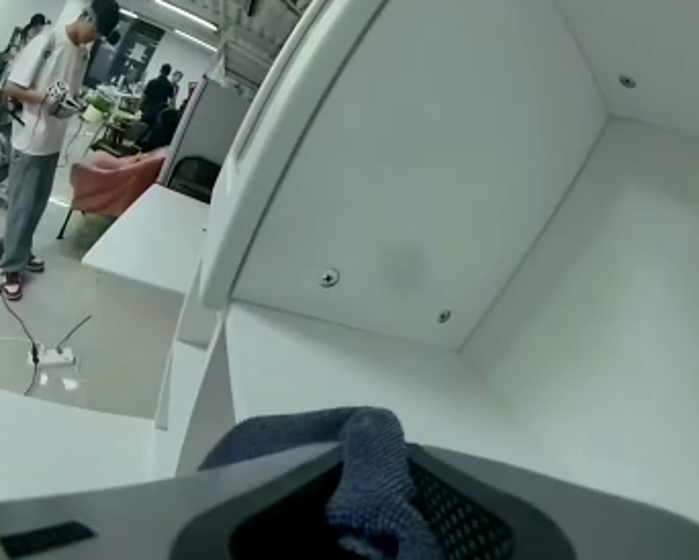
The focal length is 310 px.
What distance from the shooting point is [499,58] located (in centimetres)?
17.1

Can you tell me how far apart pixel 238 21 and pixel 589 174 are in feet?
14.236

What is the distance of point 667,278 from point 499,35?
0.223 meters

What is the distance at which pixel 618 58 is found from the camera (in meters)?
0.160

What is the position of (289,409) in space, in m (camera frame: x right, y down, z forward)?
(-0.031, 0.064, 0.145)

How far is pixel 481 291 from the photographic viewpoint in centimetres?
28.4

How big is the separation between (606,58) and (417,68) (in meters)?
0.173

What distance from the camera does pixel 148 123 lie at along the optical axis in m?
2.867

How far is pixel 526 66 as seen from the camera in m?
0.180

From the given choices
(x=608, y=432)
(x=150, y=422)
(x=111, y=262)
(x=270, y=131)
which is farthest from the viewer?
(x=111, y=262)

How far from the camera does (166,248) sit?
4.020 feet

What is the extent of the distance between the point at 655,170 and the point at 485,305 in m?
0.209

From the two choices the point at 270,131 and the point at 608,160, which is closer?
the point at 270,131

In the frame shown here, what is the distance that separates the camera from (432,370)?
25.4cm

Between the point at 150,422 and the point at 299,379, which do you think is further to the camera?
the point at 150,422

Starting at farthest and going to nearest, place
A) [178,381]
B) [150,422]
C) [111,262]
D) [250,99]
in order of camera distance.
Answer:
[250,99]
[111,262]
[150,422]
[178,381]

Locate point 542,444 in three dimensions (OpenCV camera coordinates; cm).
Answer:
(16.8, 14.6, 22.0)

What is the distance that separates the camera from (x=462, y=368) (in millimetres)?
290

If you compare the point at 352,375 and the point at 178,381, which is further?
the point at 178,381

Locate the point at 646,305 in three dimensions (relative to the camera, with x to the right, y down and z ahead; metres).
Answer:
(0.234, 0.018, 0.180)

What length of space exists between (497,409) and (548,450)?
0.059 meters

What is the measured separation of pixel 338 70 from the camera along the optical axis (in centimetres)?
15.1

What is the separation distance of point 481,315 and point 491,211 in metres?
0.118
